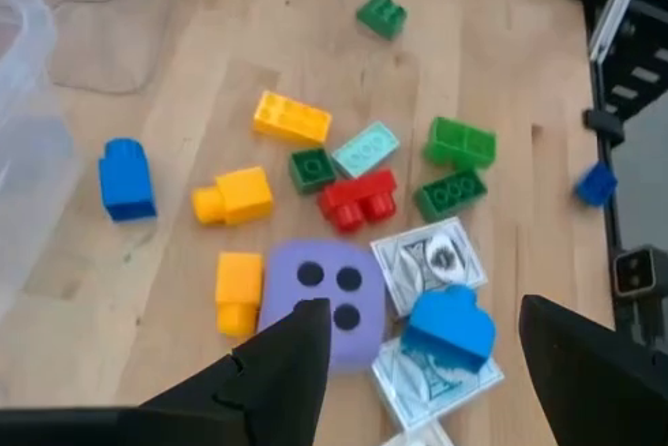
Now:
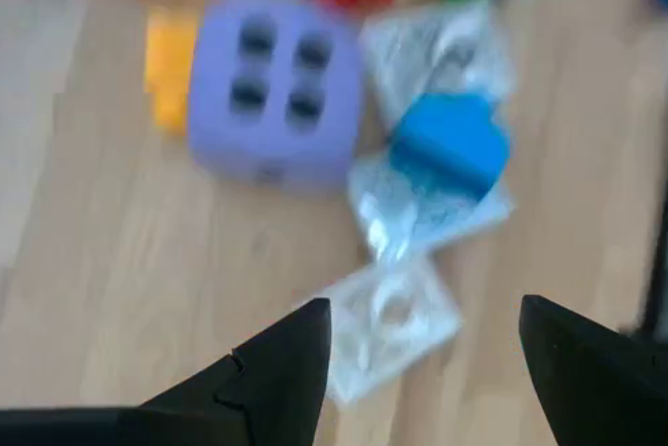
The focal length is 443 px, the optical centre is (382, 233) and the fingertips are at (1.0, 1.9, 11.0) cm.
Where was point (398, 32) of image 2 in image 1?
[396, 248]
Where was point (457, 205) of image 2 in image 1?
[459, 378]
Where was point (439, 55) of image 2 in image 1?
[428, 262]
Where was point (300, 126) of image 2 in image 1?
[344, 333]
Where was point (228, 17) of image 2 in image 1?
[288, 259]
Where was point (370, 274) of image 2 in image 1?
[396, 443]
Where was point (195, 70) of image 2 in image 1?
[267, 299]
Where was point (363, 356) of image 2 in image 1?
out of view
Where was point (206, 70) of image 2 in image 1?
[275, 298]
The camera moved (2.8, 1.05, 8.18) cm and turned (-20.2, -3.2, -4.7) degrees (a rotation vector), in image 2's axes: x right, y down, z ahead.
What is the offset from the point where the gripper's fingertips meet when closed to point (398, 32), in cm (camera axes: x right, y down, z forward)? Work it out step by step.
In image 1: (396, 248)
Lens distortion: small
Corrected for the turn = (396, 248) rotated by (20.2, 3.2, 4.7) degrees = (428, 89)
Disparity in y = 89 − 32 = 57 px
Pixels from centre = 89 − 233 = -144 px
Depth = (focal length × move down − pixels from centre × move ahead) ÷ disparity = (443 × 1.05 − (-144) × 8.18) ÷ 57 = (465.15 − (-1177.92)) ÷ 57 = 1643.07 ÷ 57 = 28.8 cm
Right of the camera = (x − centre x) × depth ÷ focal length = (398 − 382) × 28.8 ÷ 443 = 1.0 cm
Down from the camera = (y − centre y) × depth ÷ focal length = (32 − 233) × 28.8 ÷ 443 = -13.1 cm
Offset = (right, down, depth) − fingertips = (1.0, -13.1, 28.8) − (1.0, 1.9, 11.0) = (0.0, -15.0, 17.8) cm
Is that point where the fingertips would close? no
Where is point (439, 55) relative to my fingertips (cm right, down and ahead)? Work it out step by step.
In image 1: (428, 262)
Lens distortion: small
Corrected for the turn = (428, 262) rotated by (20.2, 3.2, 4.7) degrees = (460, 107)
Disparity in y = 107 − 55 = 52 px
Pixels from centre = 107 − 233 = -126 px
Depth = (focal length × move down − pixels from centre × move ahead) ÷ disparity = (443 × 1.05 − (-126) × 8.18) ÷ 52 = (465.15 − (-1030.68)) ÷ 52 = 1495.83 ÷ 52 = 28.8 cm
Right of the camera = (x − centre x) × depth ÷ focal length = (439 − 382) × 28.8 ÷ 443 = 3.7 cm
Down from the camera = (y − centre y) × depth ÷ focal length = (55 − 233) × 28.8 ÷ 443 = -11.6 cm
Offset = (right, down, depth) − fingertips = (3.7, -11.6, 28.8) − (1.0, 1.9, 11.0) = (2.7, -13.5, 17.8) cm
Is that point where the fingertips would close? no
